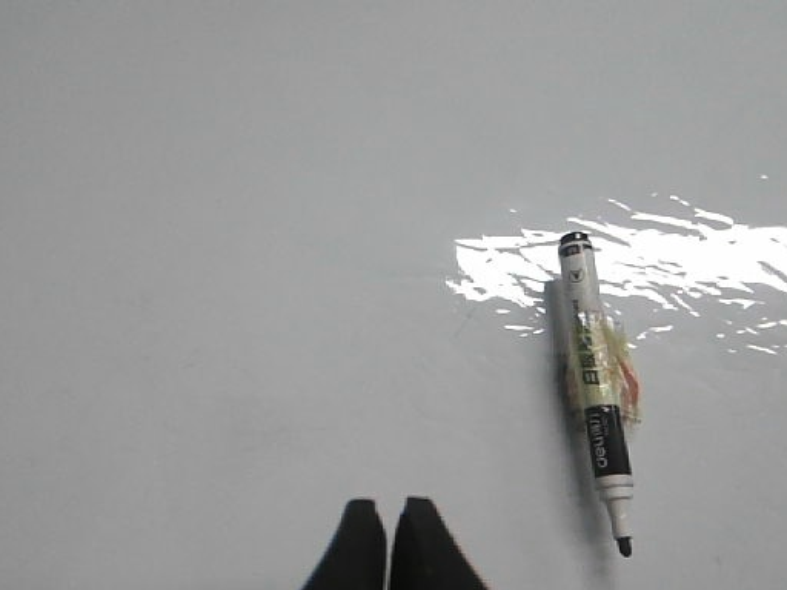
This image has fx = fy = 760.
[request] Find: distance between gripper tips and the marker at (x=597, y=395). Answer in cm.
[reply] 20.0 cm
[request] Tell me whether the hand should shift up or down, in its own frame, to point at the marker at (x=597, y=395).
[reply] down
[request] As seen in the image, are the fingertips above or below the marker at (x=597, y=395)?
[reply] below
